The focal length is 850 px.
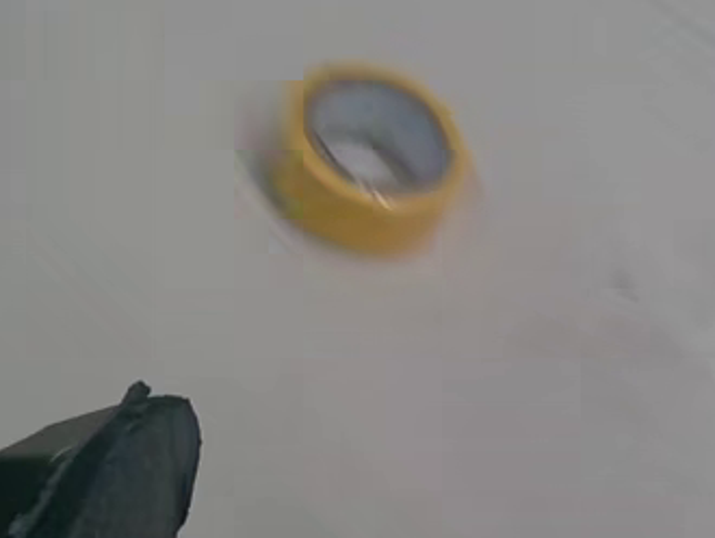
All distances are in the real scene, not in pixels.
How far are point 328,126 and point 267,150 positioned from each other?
1.7cm

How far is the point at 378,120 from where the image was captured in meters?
0.219

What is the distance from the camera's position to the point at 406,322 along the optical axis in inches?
7.91

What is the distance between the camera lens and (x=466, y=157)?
0.238 m

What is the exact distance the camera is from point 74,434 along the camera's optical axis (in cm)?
7.9

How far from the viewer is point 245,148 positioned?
0.214m

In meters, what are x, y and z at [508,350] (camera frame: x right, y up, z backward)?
(0.037, -0.020, -0.206)

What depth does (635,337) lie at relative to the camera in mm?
222

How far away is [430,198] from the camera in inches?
8.13

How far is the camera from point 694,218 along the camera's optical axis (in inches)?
10.22

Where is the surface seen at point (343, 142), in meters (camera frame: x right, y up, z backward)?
(-0.003, 0.031, -0.212)

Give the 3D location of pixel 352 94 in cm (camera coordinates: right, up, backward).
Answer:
(-0.1, 4.3, -21.8)

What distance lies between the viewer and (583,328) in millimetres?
218
